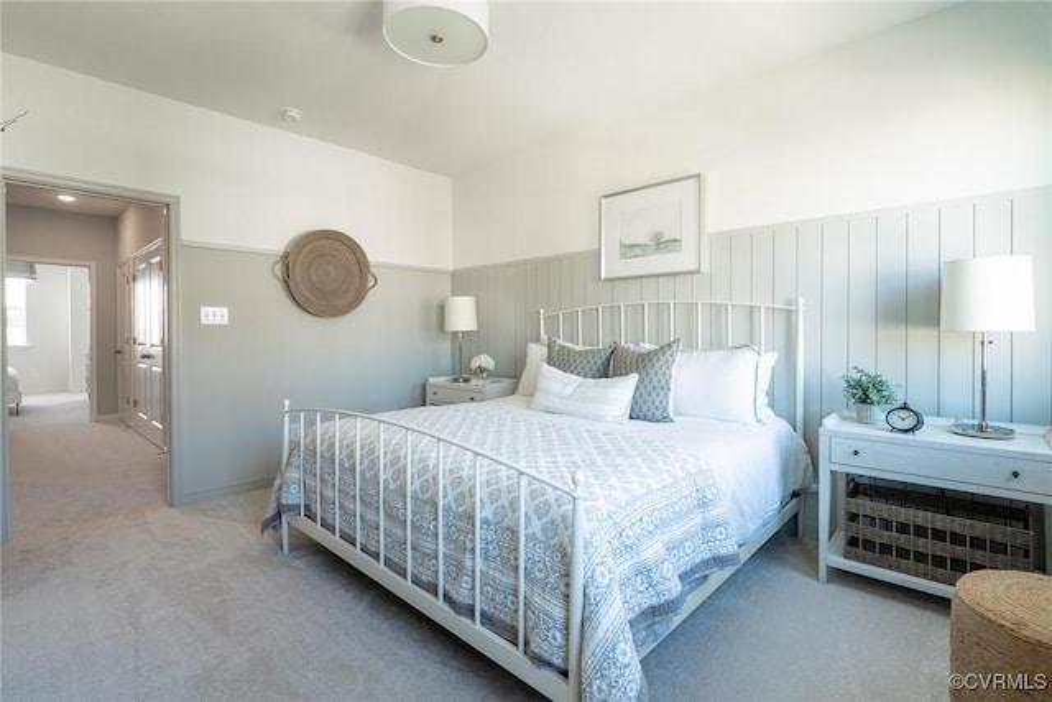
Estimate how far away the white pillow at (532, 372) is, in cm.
343.6
